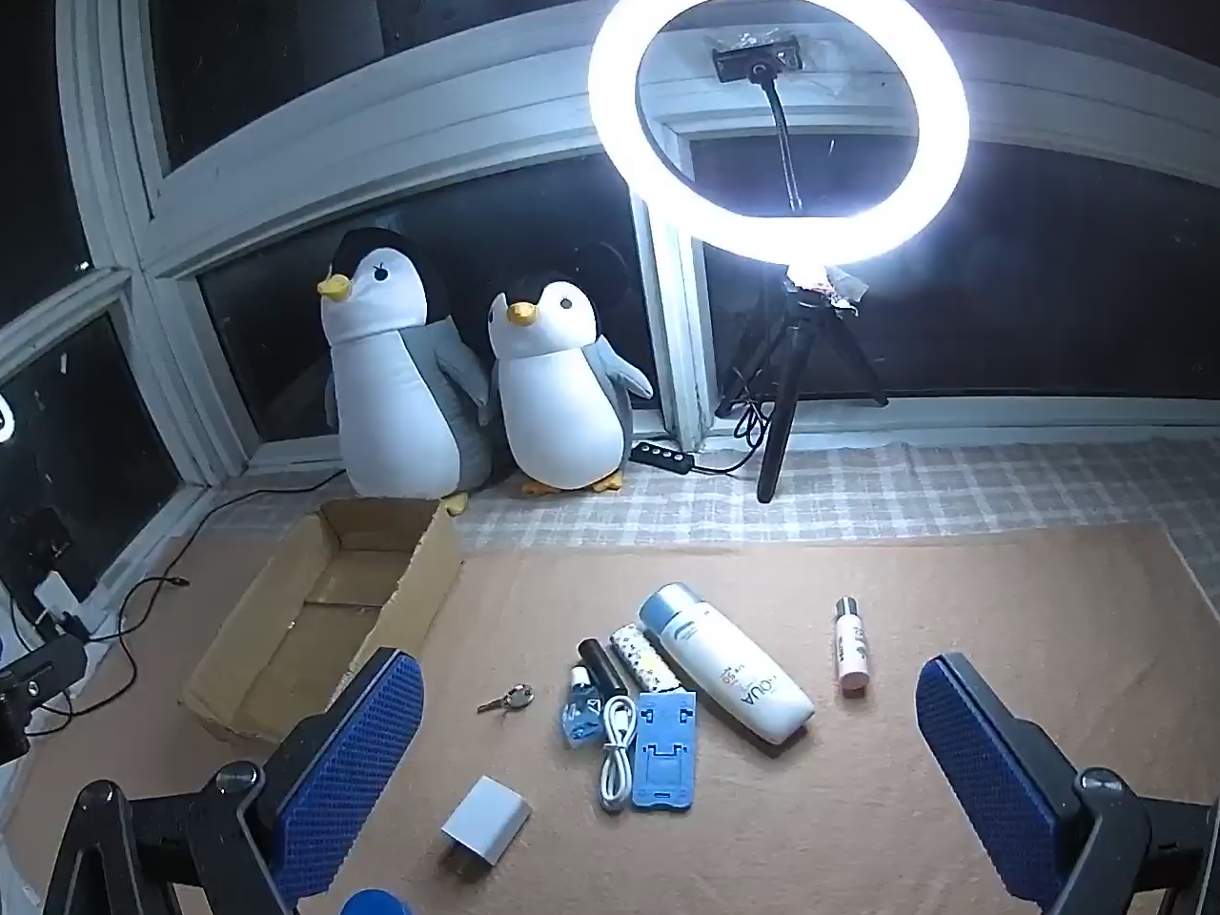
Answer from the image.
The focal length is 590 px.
After rotating the image 180 degrees, does the white bottle located at <730, 666> appear to the left of the white charger block located at <492, 813>? Answer in JSON.
=> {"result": "yes"}
To crop this photo so the white bottle located at <730, 666> stays in but the white charger block located at <492, 813> is cut off, which side should I trim from, left or right? Answer in JSON.
=> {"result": "left"}
To centre the shallow cardboard box located at <359, 577>, which direction would be counterproductive to pan, right or left? Answer in JSON.
=> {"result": "right"}
If you stood in front of the camera, facing it, which way, left or right, would you turn your head to look straight at the shallow cardboard box located at <359, 577>? Answer in JSON.
=> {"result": "right"}
